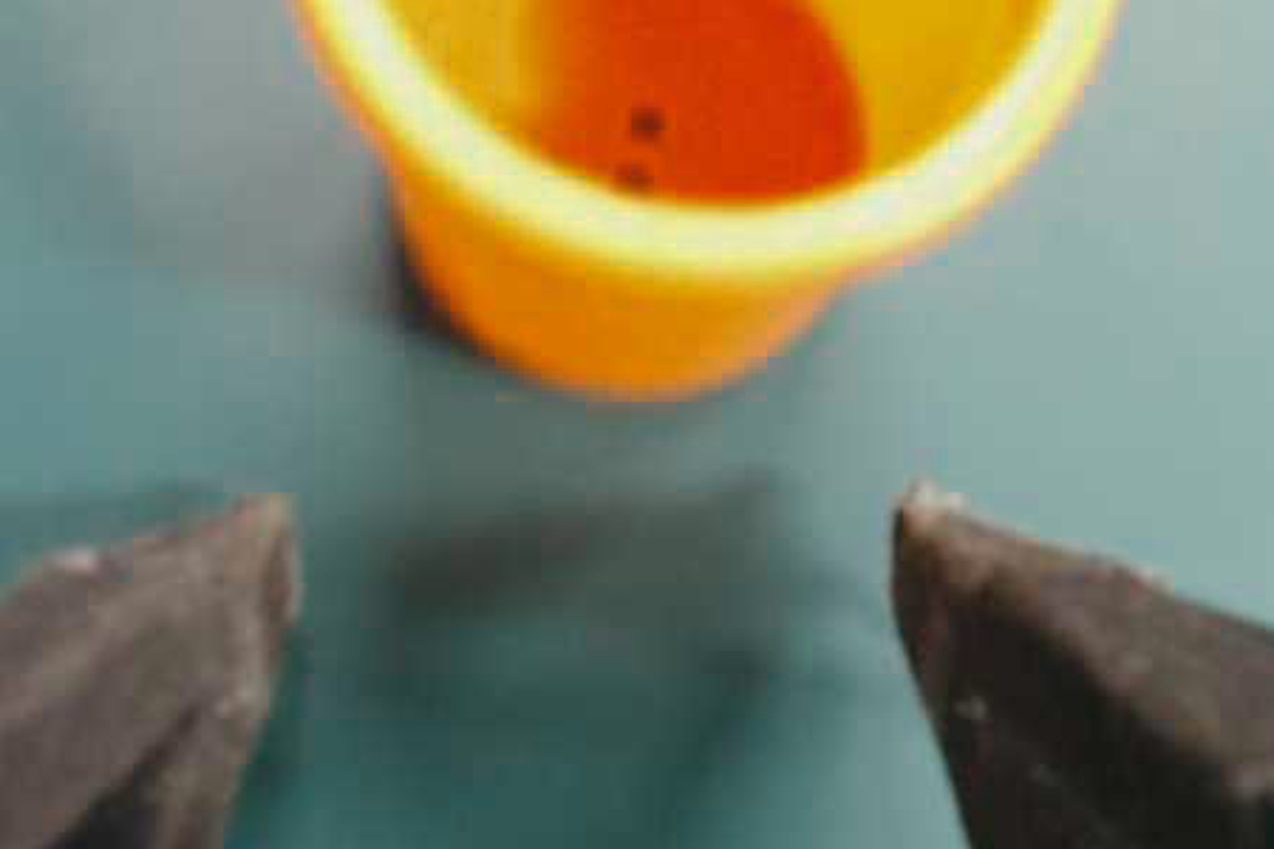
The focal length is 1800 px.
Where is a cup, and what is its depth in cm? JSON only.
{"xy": [678, 69], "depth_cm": 18.0}
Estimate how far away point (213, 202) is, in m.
0.178
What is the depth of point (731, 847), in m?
0.170
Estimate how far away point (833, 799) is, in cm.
17.2
